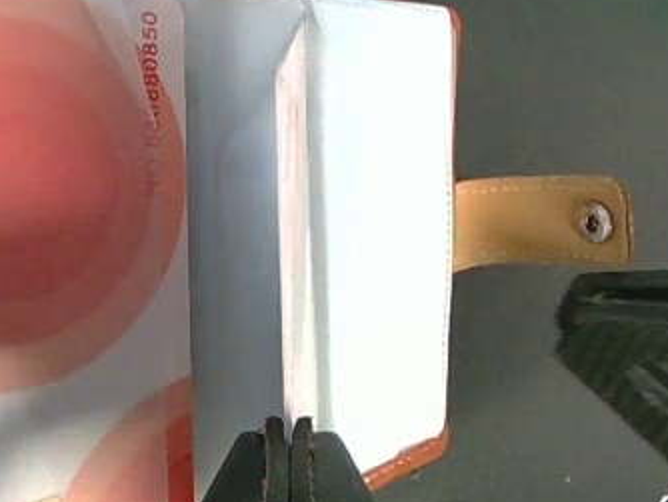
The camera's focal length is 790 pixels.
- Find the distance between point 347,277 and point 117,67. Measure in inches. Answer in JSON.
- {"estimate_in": 2.3}
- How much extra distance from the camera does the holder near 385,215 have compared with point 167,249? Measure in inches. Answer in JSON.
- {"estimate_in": 1.4}
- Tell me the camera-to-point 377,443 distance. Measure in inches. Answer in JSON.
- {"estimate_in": 6.2}
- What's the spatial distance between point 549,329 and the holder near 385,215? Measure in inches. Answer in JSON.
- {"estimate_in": 4.2}
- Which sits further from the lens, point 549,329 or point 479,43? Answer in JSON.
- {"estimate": "point 549,329"}
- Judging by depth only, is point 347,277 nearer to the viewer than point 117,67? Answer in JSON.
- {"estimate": false}
